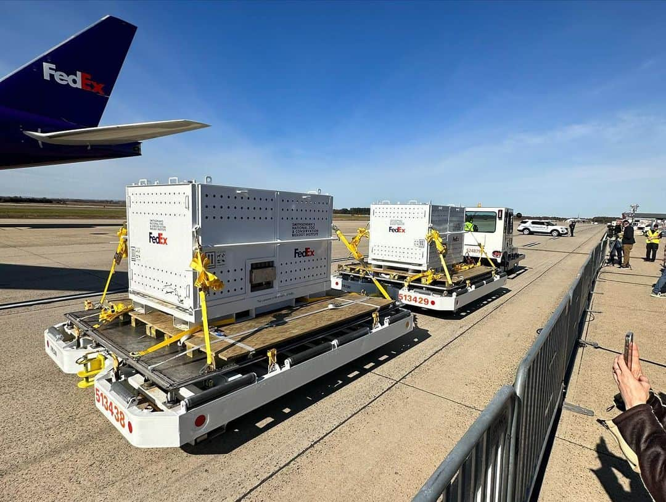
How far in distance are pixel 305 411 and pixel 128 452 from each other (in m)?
1.81

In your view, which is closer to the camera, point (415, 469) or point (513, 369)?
point (415, 469)

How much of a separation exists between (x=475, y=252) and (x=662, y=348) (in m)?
6.97

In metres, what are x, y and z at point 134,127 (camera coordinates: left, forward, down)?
(5.66, 10.12, -3.50)

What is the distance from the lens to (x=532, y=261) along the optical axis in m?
19.2

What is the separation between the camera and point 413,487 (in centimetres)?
302

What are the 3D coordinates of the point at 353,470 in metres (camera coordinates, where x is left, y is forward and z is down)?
(-0.19, 3.21, 1.98)

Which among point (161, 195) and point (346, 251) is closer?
point (161, 195)

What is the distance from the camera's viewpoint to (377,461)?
3340 millimetres

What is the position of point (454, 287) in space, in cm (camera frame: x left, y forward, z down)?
(-280, 821, 83)

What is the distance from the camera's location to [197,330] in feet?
13.4

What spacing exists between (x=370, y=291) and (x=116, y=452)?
5.91m

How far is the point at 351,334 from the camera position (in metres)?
4.93

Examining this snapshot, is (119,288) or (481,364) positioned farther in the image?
(119,288)

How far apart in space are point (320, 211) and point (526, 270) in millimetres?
13743

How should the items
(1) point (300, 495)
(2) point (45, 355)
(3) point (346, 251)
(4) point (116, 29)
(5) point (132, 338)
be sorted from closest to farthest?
(1) point (300, 495) < (5) point (132, 338) < (2) point (45, 355) < (4) point (116, 29) < (3) point (346, 251)

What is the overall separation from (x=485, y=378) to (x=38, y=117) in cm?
1598

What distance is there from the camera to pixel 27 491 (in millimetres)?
2891

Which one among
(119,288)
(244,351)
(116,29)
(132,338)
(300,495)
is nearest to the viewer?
(300,495)

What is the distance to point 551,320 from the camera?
3426 mm

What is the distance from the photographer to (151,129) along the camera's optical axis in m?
10.1

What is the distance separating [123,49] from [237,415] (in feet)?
52.5

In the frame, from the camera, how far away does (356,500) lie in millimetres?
2871
